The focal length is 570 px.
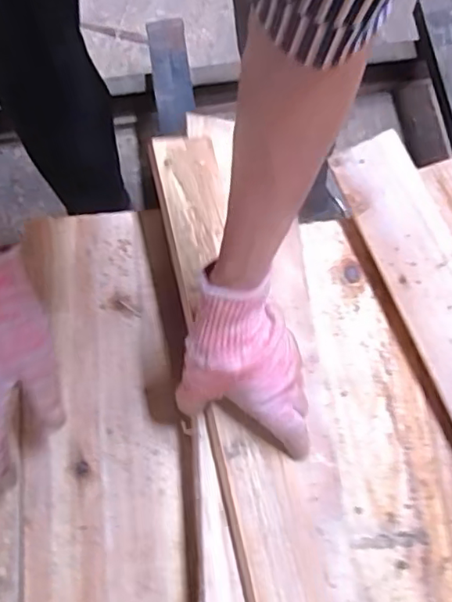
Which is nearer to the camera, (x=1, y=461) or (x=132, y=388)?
(x=1, y=461)

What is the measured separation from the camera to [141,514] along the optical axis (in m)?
0.50

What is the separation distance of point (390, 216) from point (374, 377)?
158 mm

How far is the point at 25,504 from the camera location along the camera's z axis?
0.51m

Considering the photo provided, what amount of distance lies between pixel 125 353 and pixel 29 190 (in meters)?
0.59

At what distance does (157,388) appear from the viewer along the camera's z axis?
537 mm

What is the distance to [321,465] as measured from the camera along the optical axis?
0.52m

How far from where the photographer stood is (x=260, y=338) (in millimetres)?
436

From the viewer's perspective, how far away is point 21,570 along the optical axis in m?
0.49

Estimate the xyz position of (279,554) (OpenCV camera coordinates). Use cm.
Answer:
(4.2, 20.4, 44.6)

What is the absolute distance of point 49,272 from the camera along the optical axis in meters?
0.58

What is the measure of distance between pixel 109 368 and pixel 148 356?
39 mm

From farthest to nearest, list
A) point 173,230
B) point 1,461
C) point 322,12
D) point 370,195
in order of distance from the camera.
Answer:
point 370,195, point 173,230, point 1,461, point 322,12

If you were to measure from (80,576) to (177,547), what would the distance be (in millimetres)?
88

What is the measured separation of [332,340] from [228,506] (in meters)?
0.19

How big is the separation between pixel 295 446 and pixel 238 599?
129mm

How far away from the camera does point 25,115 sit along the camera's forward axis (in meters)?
0.60

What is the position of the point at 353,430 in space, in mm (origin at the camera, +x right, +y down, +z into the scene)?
(118, 123, 529)

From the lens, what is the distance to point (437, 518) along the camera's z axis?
0.50 m

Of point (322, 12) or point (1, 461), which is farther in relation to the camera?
point (1, 461)

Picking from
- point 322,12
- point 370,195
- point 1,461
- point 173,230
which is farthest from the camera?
point 370,195

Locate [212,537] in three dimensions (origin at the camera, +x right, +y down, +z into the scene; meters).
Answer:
(-0.012, 0.193, 0.453)
